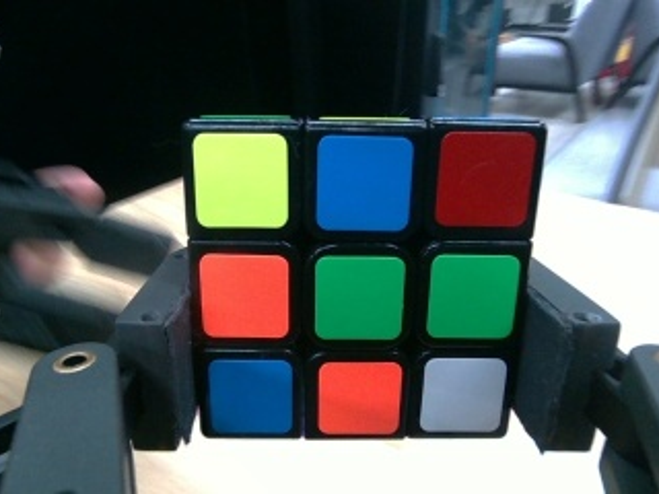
<question>How much farther into the scene does the spot at pixel 587,173 lie than the spot at pixel 602,303? Give it in millimeters. Roughly is fine. Write numbers in words.</question>
<answer>one thousand eight hundred forty-eight millimetres</answer>
<question>How much farther into the scene does the spot at pixel 81,210 lie than the spot at pixel 334,140? Give it in millimeters. Roughly is fine. Write numbers in words.</question>
<answer>one hundred eight millimetres</answer>
<question>Along the viewing direction, how far away is the spot at pixel 246,309? Give it in millimeters. Roughly is fine. Write numbers in words.</question>
<answer>seventy-seven millimetres</answer>
<question>Is the spot at pixel 186,313 less than 100 millimetres from the camera?</question>
<answer>yep</answer>
<question>please estimate depth for the spot at pixel 410,301
Give it in millimeters. Roughly is fine. Write numbers in words.</question>
<answer>seventy-seven millimetres</answer>
